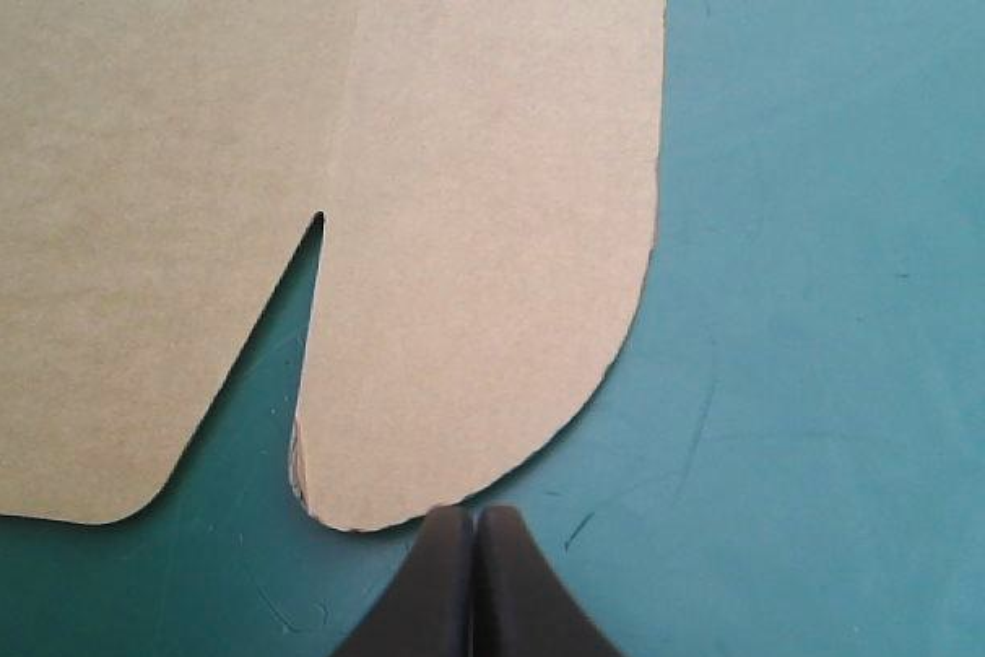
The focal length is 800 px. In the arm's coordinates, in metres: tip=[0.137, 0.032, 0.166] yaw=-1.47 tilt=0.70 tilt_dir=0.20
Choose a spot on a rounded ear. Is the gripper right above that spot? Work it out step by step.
Rounded ear: pixel (481, 326)
Where the gripper would land: (492, 589)
Gap right in the picture: about -0.004 m
Gap up in the picture: about 0.070 m
Picture right, in the arm's axes = (cos(yaw), sin(yaw)) = (cos(-1.47), sin(-1.47)) = (0.101, -0.995)
Picture up, in the arm's axes = (-sin(yaw), cos(yaw)) = (0.995, 0.101)
Move = gap right * picture right + gap up * picture up = -0.004 * (0.101, -0.995) + 0.070 * (0.995, 0.101) = (0.069, 0.011) m
New position = tip + move = (0.137, 0.032) + (0.069, 0.011) = (0.206, 0.043) m
Length of the move = sqrt(0.069^2 + 0.011^2) = 0.070 m
Lined up (within 0.02 m)? 0.070 >= 0.02, so no
